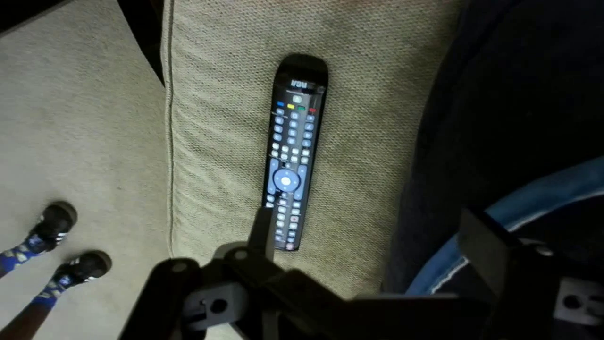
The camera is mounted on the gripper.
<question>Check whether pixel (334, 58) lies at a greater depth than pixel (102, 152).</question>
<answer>no</answer>
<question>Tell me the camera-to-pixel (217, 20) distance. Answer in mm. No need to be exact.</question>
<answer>298</answer>
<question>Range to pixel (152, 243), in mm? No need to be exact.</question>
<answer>1028</answer>
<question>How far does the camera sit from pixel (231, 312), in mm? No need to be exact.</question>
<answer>115</answer>
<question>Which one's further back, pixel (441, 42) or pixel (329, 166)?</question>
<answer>pixel (329, 166)</answer>
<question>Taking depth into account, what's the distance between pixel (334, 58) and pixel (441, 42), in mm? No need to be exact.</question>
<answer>82</answer>
